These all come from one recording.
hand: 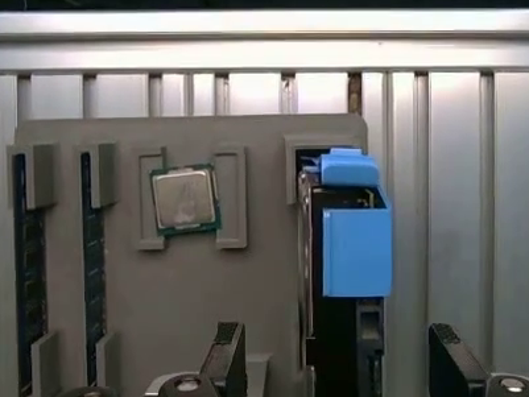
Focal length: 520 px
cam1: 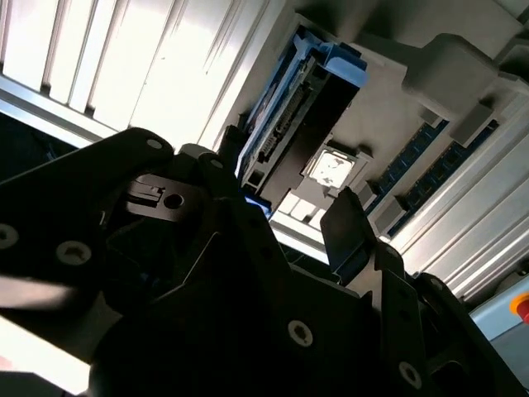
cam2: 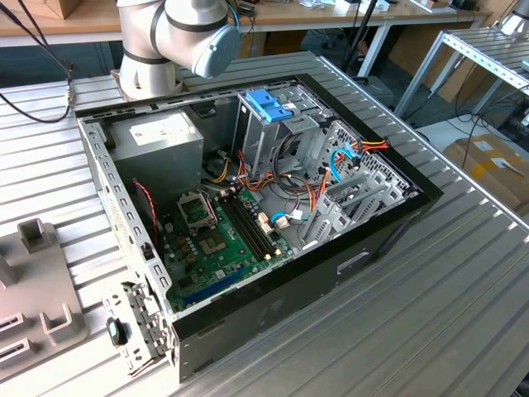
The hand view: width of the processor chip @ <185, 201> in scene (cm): 3.6
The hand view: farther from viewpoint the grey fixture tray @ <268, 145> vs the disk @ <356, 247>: grey fixture tray
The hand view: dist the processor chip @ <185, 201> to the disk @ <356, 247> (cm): 16.2
